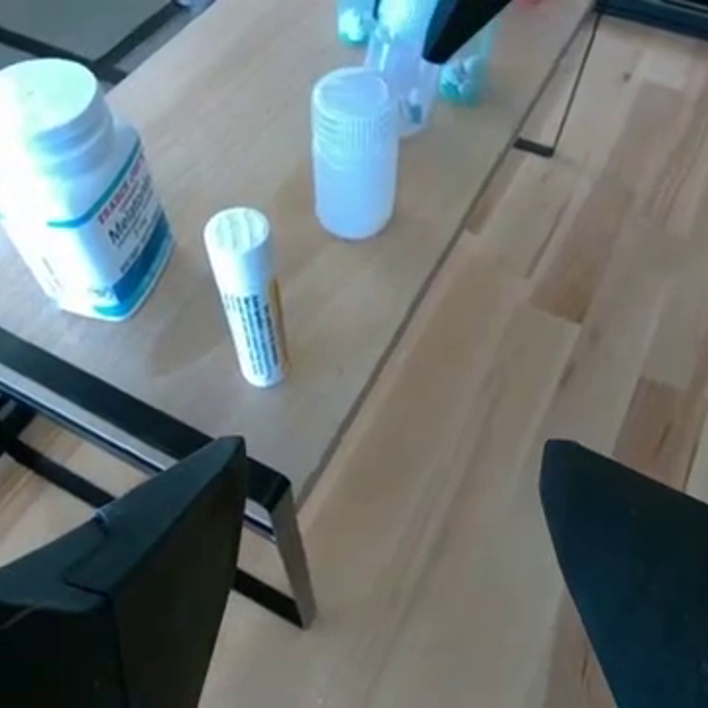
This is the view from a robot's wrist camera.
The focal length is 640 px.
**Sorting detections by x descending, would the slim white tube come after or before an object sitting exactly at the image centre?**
after

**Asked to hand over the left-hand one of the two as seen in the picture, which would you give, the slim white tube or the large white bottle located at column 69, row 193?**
the large white bottle

